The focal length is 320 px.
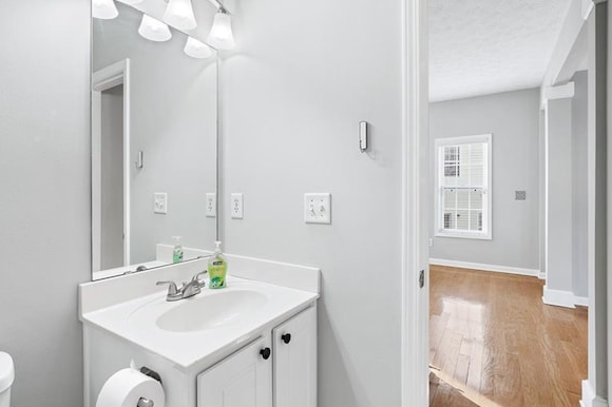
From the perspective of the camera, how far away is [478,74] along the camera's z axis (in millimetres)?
3967

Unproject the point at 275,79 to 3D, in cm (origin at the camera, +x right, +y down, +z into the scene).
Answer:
(-14, -56, 143)

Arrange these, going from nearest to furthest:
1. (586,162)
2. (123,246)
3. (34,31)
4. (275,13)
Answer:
(34,31) → (123,246) → (275,13) → (586,162)

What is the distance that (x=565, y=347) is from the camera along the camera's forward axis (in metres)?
2.49

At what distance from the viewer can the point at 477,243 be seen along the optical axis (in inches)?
195

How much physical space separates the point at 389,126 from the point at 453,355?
1981 millimetres

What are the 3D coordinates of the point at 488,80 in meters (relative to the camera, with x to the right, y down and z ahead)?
(2.36, -1.60, 4.20)

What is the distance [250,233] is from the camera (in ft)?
4.97

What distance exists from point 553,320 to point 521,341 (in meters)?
0.76

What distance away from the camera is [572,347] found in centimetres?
249

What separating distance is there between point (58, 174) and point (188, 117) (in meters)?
0.65

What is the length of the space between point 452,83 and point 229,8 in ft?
11.9

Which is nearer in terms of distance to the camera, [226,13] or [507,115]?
[226,13]

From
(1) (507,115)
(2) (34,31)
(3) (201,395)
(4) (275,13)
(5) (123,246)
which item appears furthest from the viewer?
(1) (507,115)

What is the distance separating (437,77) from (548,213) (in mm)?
2047

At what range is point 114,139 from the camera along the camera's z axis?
3.91 feet

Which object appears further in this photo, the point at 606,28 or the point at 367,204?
the point at 606,28

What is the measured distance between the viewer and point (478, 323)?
293cm

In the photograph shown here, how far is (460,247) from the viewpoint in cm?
510

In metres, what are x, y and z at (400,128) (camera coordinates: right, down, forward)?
(0.34, -0.27, 1.15)

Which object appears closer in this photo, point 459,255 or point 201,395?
point 201,395

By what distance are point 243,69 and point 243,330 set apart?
3.94ft

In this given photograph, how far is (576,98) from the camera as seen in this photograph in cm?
362
